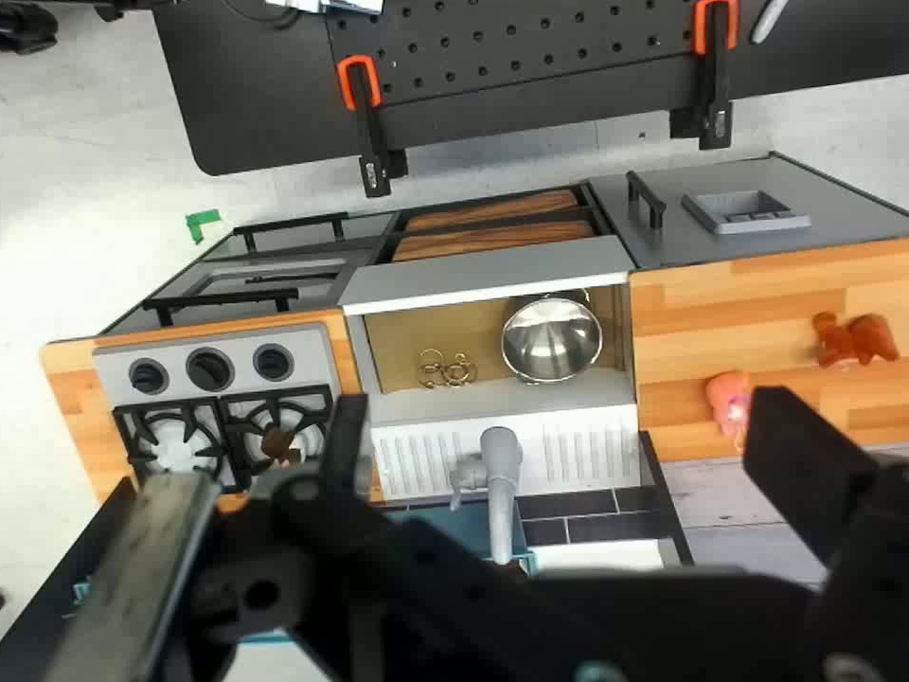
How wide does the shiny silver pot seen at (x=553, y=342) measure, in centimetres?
12.5
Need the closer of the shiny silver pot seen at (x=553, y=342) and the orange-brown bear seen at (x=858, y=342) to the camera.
orange-brown bear
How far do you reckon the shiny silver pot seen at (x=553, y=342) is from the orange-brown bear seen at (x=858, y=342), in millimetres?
328
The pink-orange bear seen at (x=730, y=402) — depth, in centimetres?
77.9
